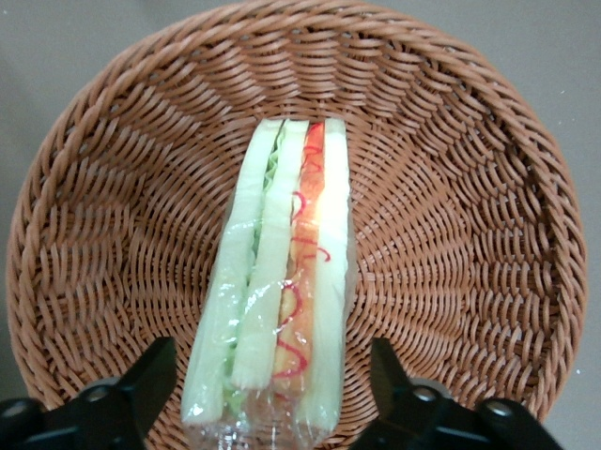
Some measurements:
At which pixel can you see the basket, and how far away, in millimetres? (470, 187), 214 mm
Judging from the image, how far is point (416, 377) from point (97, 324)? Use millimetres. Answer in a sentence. The distance is about 197 mm.
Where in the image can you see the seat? This photo doesn't show any seat.
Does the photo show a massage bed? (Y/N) N
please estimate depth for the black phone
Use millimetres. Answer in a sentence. I'd need a view that shows the black phone, and this one doesn't.
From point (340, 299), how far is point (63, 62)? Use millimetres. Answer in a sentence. My estimate is 214 mm.
